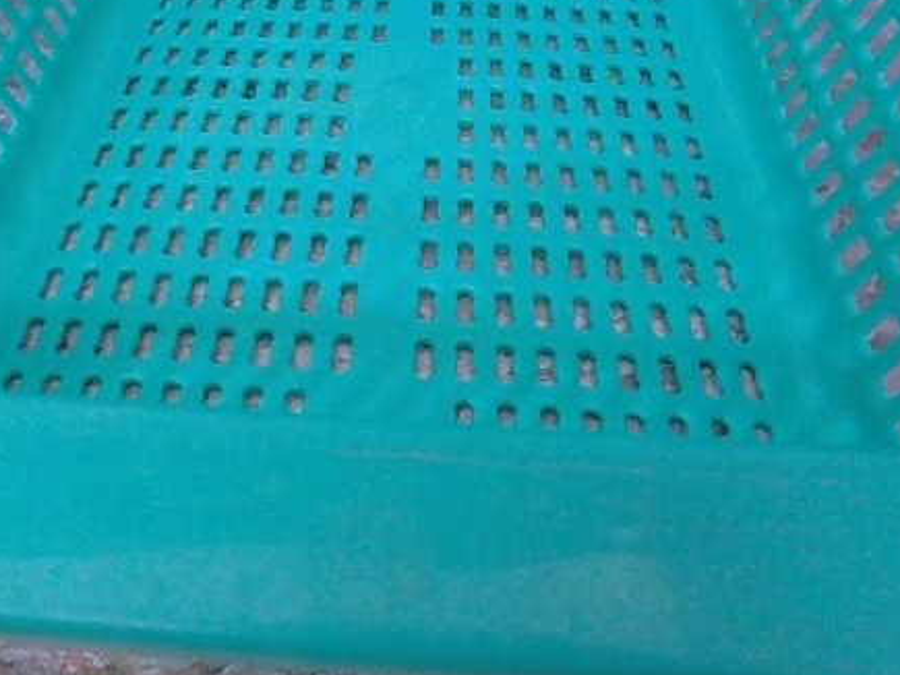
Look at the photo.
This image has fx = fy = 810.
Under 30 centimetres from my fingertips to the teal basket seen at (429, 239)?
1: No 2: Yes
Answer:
2
